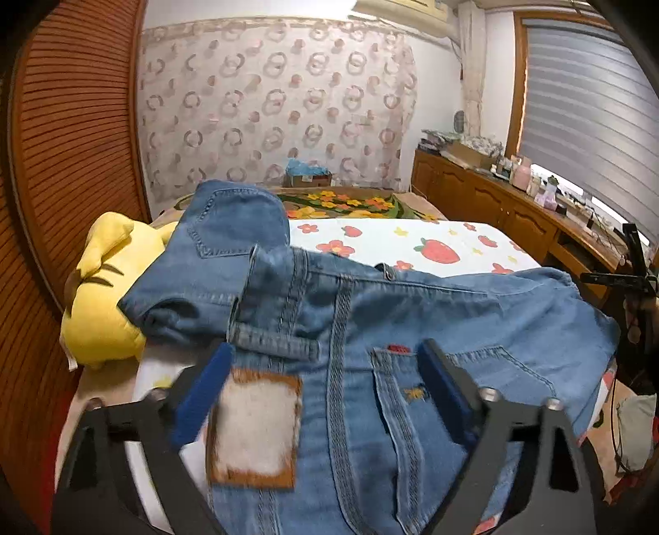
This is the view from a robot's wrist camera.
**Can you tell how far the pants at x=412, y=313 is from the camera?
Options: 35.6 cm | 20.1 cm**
20.1 cm

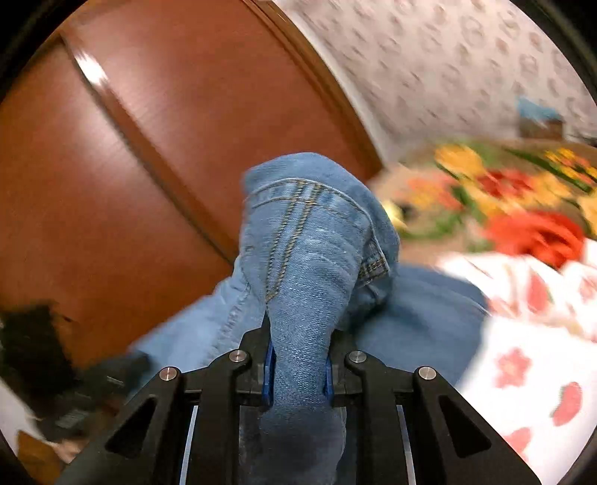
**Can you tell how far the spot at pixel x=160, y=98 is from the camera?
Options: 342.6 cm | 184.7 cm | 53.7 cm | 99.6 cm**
53.7 cm

